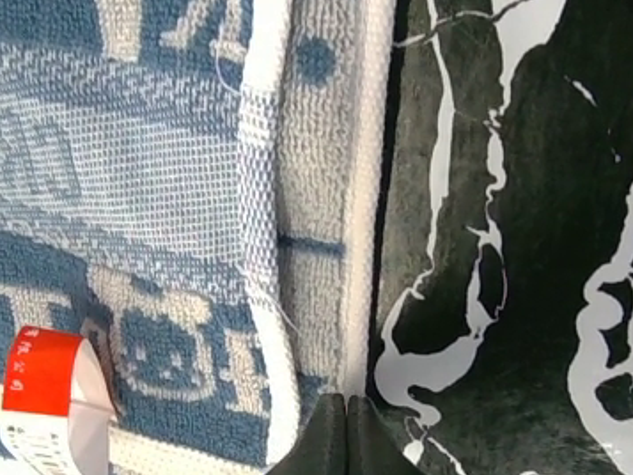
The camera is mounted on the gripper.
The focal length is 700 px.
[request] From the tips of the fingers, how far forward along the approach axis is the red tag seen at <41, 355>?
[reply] 1 centimeter
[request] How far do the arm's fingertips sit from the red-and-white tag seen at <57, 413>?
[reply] 6 centimeters
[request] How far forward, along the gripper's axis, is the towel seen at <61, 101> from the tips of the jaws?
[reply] 4 centimeters
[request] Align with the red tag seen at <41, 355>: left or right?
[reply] left
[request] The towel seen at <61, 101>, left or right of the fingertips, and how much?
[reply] left 6 centimeters
